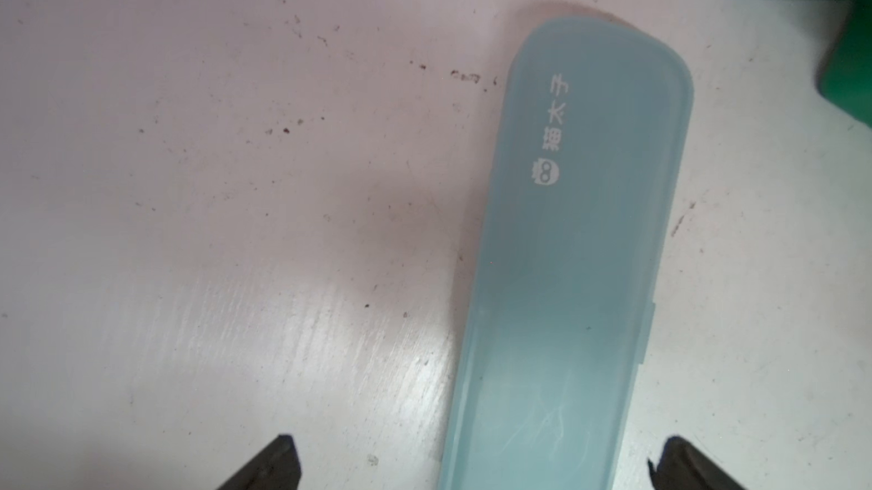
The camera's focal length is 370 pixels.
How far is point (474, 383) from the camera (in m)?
0.15
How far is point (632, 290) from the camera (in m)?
0.15
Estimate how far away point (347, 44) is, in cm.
14.4
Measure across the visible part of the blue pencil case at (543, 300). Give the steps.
True span ≈ 7.8 cm
Edges: (473, 287), (651, 320)
Span in pixels = sqrt((651 - 473)^2 + (320 - 287)^2) = 181 px
